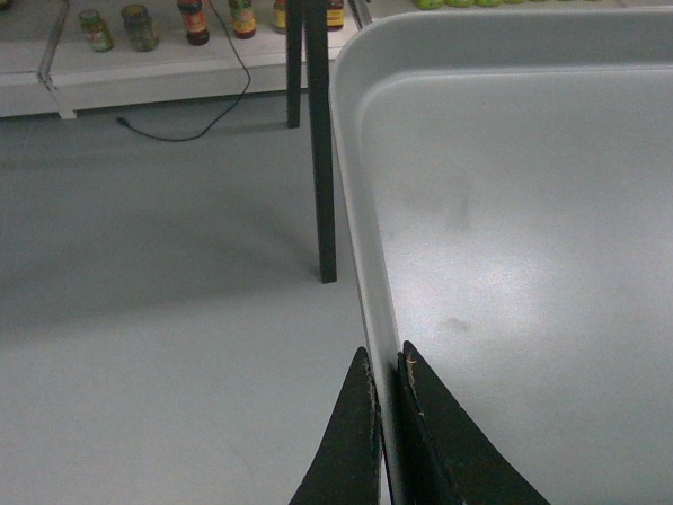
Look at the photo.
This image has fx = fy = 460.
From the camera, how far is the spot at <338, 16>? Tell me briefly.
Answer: 1.37 meters or so.
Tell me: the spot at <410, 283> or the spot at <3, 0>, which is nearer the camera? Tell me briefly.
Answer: Looks like the spot at <410, 283>.
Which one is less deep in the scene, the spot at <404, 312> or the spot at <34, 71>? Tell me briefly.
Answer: I'd say the spot at <404, 312>.
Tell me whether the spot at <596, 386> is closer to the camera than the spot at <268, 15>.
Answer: yes
